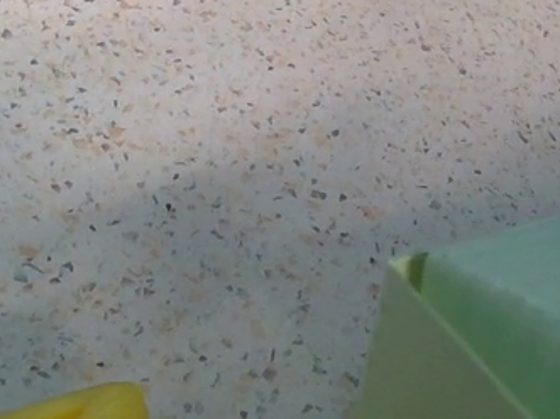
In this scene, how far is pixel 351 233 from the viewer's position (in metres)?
0.189

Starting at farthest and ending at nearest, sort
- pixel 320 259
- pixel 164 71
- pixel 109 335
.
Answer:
1. pixel 164 71
2. pixel 320 259
3. pixel 109 335

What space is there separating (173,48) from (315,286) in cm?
9.2

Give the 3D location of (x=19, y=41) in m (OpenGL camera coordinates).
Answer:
(-0.075, 0.049, -0.192)

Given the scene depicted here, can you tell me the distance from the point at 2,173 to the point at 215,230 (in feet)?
0.178

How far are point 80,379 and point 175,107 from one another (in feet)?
0.284

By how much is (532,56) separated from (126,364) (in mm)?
225

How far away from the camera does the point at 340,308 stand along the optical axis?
0.567 ft

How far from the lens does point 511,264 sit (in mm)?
67

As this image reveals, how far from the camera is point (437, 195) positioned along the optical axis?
21.1cm

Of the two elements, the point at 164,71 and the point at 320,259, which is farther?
the point at 164,71

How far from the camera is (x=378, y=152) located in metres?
0.213

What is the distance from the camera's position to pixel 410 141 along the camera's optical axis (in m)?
0.222

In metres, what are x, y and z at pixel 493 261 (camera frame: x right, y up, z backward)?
(0.022, -0.005, -0.068)

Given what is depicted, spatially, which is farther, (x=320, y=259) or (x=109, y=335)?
(x=320, y=259)

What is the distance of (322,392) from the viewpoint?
0.514 ft

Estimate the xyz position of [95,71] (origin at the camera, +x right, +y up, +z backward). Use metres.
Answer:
(-0.054, 0.041, -0.194)

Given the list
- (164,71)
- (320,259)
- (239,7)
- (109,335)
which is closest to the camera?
(109,335)

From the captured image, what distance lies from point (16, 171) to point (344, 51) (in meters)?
0.126

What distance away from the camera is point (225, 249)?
0.172 metres

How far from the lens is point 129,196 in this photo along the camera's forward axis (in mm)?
172

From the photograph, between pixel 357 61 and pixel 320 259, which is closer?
pixel 320 259
